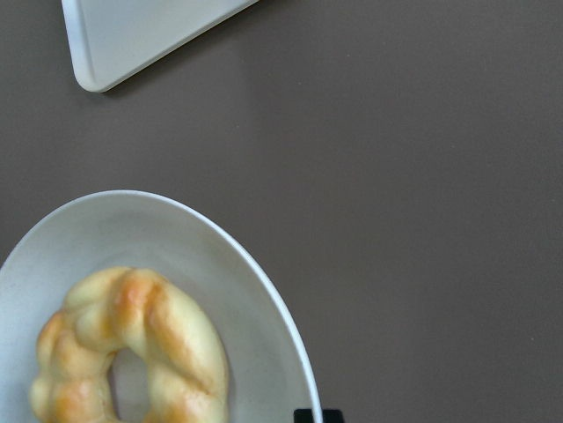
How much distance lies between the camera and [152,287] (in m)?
0.186

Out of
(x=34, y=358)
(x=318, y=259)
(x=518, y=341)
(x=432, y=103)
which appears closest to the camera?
(x=34, y=358)

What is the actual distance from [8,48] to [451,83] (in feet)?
1.657

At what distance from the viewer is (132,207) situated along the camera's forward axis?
189 millimetres

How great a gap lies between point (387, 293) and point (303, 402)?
0.475ft

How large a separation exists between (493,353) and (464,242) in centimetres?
7.1

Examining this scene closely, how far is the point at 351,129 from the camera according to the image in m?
0.303

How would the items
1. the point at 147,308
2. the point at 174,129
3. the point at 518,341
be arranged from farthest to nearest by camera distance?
the point at 174,129
the point at 518,341
the point at 147,308

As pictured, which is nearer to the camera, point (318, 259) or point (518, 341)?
point (518, 341)

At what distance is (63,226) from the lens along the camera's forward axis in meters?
0.196

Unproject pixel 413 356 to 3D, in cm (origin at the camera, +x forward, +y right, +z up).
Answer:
(27.6, 8.8, -9.9)

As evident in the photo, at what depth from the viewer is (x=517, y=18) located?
26.0 centimetres

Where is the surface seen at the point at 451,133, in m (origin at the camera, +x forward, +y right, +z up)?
(0.273, 0.114, 0.051)

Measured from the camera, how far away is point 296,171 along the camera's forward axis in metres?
0.320

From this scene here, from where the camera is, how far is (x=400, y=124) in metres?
0.288

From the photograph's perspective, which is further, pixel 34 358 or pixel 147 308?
pixel 34 358

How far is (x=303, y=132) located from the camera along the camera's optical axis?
31.9 centimetres

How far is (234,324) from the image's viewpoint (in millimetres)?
181

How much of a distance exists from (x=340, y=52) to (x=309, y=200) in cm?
11.5

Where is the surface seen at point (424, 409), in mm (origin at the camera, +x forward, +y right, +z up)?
(271, 95, -133)

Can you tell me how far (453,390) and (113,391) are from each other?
0.207 metres

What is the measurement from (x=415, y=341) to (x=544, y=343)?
75 millimetres

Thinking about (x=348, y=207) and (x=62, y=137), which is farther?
(x=62, y=137)
